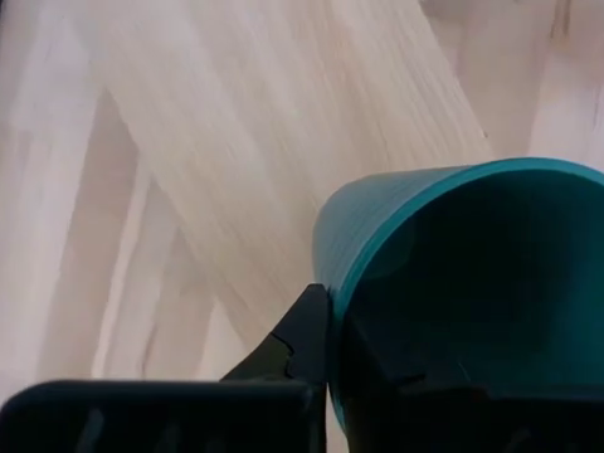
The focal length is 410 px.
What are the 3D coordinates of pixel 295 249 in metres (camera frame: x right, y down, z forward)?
(-0.004, 0.014, 0.249)

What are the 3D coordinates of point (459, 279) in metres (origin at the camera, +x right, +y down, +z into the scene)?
(0.068, 0.023, 0.177)

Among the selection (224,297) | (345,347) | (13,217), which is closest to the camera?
(345,347)

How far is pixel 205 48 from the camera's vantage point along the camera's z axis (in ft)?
0.808

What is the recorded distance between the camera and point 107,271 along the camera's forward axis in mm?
371

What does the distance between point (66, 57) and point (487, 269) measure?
399 mm

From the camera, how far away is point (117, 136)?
0.375m

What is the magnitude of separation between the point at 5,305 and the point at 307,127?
320 mm

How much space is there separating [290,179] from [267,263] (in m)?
0.053

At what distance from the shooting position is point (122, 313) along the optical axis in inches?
14.64

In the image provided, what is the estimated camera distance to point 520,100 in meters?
0.428

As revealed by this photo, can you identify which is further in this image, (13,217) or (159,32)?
(13,217)

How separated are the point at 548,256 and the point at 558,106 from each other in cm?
37.5

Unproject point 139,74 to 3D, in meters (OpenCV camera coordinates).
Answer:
(-0.098, -0.091, 0.242)

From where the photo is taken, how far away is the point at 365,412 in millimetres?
76

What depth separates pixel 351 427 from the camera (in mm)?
89

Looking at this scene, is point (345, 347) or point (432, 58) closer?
point (345, 347)

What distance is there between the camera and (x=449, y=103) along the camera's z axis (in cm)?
26.6

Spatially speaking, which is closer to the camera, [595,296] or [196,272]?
[595,296]

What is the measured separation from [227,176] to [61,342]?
0.826ft

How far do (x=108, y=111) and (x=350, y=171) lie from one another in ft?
0.826

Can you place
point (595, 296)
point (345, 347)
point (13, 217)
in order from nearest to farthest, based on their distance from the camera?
1. point (345, 347)
2. point (595, 296)
3. point (13, 217)

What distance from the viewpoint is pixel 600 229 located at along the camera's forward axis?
114 mm
